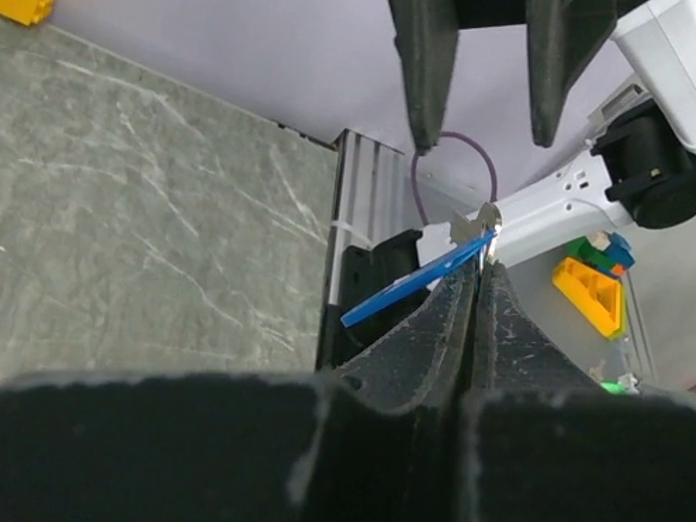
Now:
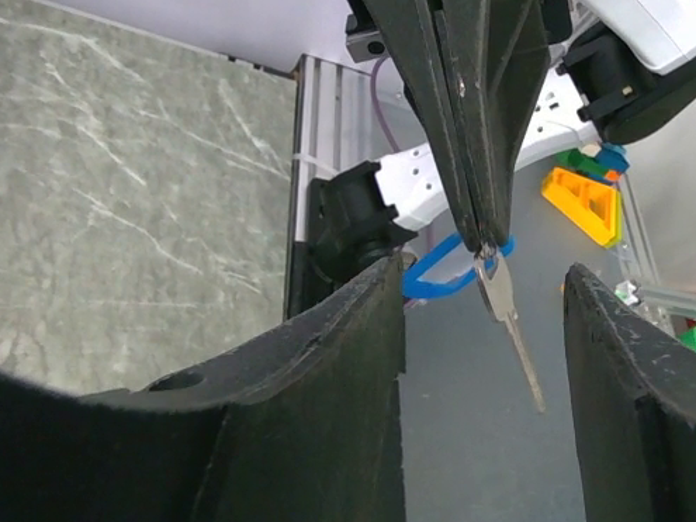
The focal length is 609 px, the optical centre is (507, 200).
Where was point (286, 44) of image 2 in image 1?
[331, 116]
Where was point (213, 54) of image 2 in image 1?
[265, 120]
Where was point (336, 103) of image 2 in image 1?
[372, 178]
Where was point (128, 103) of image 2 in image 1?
[189, 158]
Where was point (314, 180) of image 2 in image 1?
[349, 247]
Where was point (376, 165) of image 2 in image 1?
[418, 233]
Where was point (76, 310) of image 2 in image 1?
[124, 350]
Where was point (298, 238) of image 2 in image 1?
[332, 301]
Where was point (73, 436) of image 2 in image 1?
on the gripper
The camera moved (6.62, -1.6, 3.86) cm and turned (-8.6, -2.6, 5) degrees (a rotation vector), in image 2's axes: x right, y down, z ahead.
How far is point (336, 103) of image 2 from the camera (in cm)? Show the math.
Same point in image 1: (372, 178)
Lens distortion: small
With the camera's turn undone = (372, 178) rotated by (8.6, 2.6, -5) degrees = (393, 97)
Shift in x = 393 − 336 = 57 px
Pixels from centre = 393 − 507 = -114 px
Depth = (focal length × move right − pixels from centre × move ahead) / shift = (609 × 6.62 − (-114) × 3.86) / 57 = (4031.58 − (-440.04)) / 57 = 4471.62 / 57 = 78.4 cm
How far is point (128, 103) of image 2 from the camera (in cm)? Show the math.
Same point in image 1: (189, 158)
Lens distortion: small
With the camera's turn undone = (189, 158) rotated by (8.6, 2.6, -5) degrees = (212, 94)
Shift in x = 212 − 128 = 84 px
Pixels from centre = 212 − 507 = -295 px
Depth = (focal length × move right − pixels from centre × move ahead) / shift = (609 × 6.62 − (-295) × 3.86) / 84 = (4031.58 − (-1138.7)) / 84 = 5170.28 / 84 = 61.6 cm
